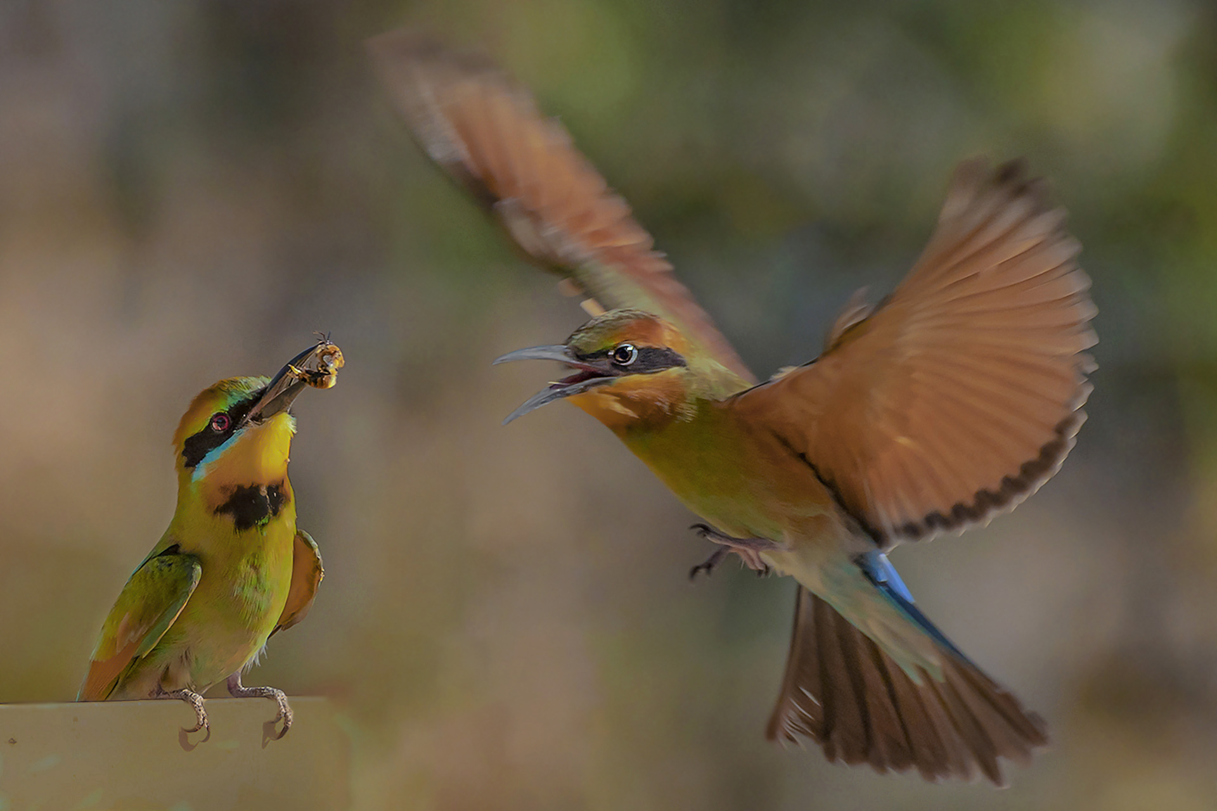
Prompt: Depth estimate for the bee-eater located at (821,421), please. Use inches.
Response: 19.2 in.

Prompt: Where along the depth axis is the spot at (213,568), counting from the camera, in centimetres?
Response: 49.1 cm.

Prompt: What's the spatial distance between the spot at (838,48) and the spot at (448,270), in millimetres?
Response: 183 mm.

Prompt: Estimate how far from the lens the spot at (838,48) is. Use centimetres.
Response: 69.3 cm.

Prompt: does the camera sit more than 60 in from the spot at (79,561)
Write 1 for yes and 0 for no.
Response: 0

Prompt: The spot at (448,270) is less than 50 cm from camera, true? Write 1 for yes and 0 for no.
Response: 0

